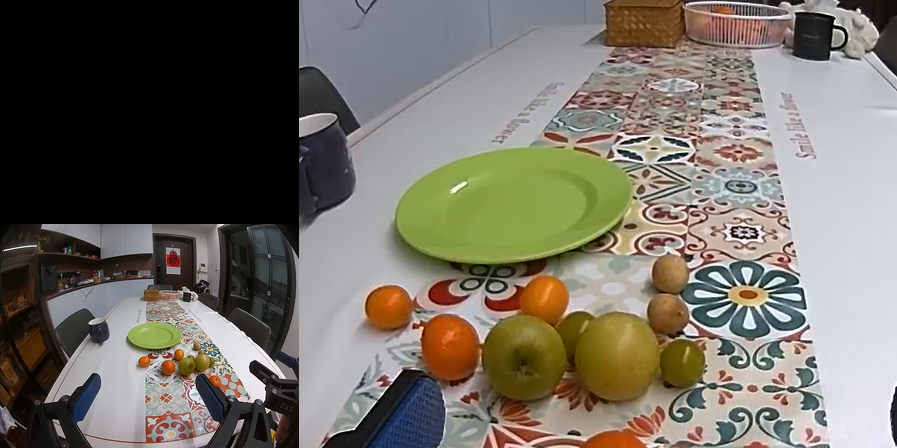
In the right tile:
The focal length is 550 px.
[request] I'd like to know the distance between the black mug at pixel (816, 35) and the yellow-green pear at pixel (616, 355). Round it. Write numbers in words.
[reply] ninety-seven centimetres
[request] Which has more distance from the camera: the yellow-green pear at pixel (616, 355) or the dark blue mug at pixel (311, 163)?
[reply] the dark blue mug
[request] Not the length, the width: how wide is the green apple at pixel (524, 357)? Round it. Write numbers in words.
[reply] five centimetres
